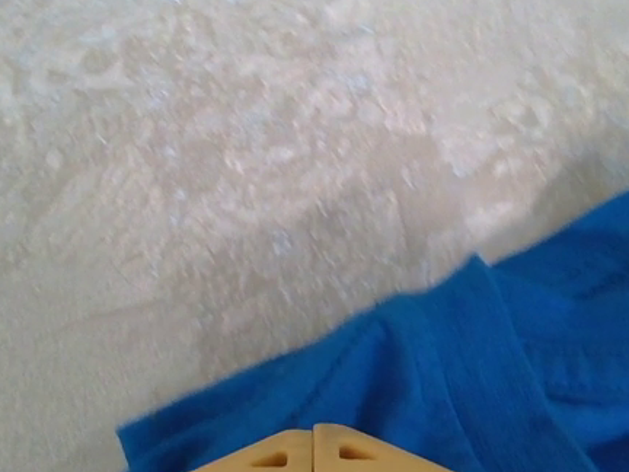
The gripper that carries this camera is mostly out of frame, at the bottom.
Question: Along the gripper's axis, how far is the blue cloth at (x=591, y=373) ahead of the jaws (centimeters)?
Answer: 1.9 cm along the approach axis.

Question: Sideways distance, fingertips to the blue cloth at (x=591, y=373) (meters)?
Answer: Best guess: 0.055 m right.

